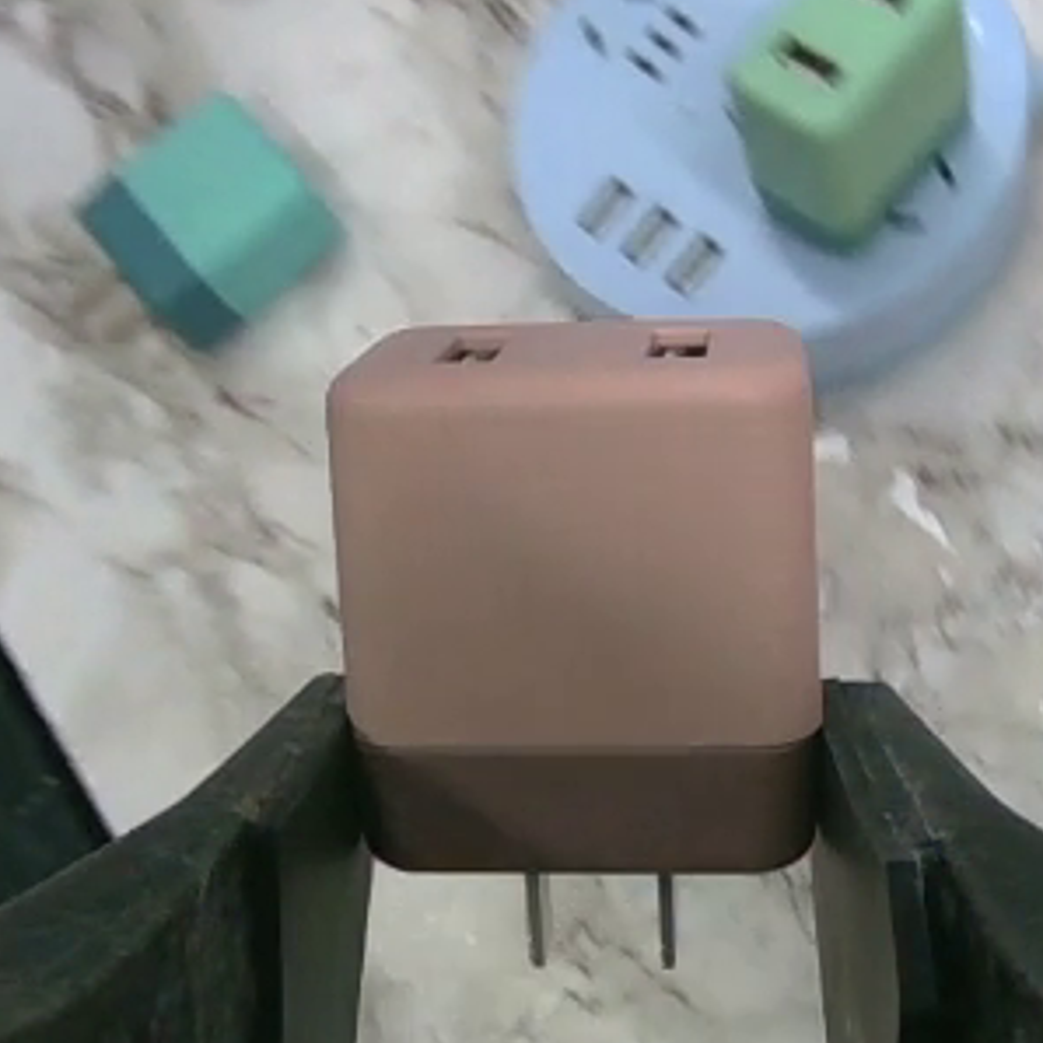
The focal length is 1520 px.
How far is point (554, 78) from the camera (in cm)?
32.4
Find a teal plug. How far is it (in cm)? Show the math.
Pixel: (211, 229)
Edges: (130, 287), (291, 158)
Size in the image = √((291 − 130)² + (287 − 158)²) = 206 px
True size ≈ 4.6 cm
Distance from the camera = focal length × true size / size in the image = 1520 × 4.6 / 206 = 33.9 cm
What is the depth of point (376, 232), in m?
0.356
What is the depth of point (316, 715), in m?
0.130
